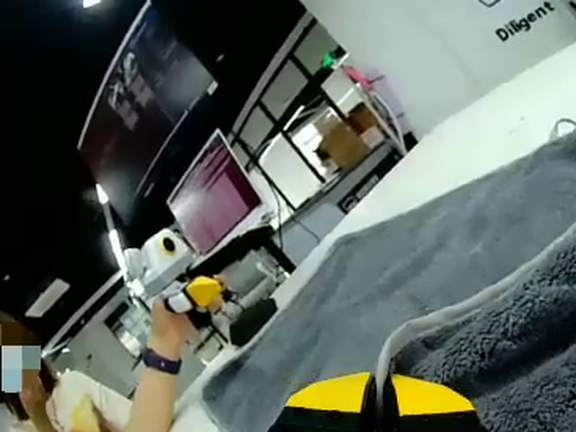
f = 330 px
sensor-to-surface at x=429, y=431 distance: 0.07m
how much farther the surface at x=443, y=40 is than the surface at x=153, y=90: 1.29m
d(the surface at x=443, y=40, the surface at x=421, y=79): 0.40m
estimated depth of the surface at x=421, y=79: 2.45m
